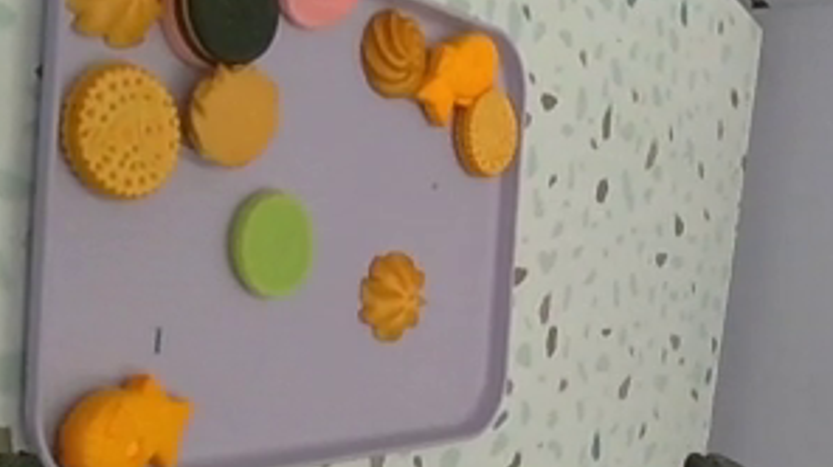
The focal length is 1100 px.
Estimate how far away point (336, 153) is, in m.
0.502
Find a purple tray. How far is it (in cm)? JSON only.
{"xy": [136, 291], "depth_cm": 41.4}
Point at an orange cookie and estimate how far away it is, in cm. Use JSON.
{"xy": [116, 128], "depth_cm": 38.9}
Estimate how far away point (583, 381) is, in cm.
72.7
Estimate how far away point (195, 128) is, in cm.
41.7
